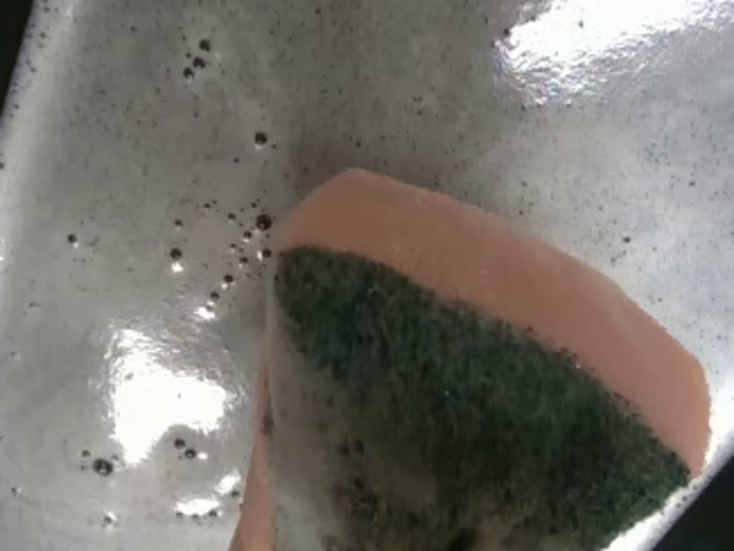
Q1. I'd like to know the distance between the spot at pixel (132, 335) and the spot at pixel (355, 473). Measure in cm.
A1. ~9.5cm

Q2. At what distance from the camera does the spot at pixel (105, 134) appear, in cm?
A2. Roughly 15.2cm.

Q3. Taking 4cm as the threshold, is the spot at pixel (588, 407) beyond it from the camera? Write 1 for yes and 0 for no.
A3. 1

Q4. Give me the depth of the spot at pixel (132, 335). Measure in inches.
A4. It's about 6.6in away.

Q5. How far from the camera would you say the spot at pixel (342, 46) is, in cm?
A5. Close to 14.3cm.

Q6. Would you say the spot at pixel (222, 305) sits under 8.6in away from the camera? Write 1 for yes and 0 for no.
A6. 1

